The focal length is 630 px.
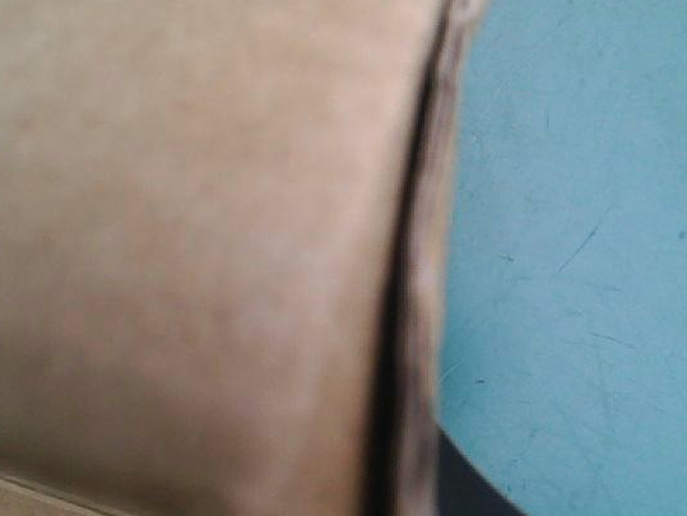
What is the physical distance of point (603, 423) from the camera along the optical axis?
26.6cm

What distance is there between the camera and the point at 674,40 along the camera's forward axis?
10.49 inches

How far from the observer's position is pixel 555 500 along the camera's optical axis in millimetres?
267

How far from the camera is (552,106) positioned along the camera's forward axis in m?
0.27

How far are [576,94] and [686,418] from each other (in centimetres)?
14.3

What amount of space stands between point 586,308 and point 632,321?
0.75 inches

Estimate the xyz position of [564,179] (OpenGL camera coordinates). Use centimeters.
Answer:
(9.4, 3.4, -27.0)

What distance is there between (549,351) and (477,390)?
3.5 centimetres

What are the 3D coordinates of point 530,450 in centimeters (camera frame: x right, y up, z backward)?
(7.9, -8.1, -26.8)

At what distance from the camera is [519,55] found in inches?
10.71

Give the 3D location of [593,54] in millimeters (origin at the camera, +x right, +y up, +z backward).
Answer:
(107, 87, -269)

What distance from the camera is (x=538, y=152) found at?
0.27 m

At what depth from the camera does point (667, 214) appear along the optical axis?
0.27 meters

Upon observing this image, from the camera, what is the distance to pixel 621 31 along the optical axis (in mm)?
268

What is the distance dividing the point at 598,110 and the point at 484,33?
0.06 metres

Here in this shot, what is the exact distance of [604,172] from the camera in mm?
268

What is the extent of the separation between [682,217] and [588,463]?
11.0 centimetres

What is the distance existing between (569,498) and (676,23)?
0.674 feet
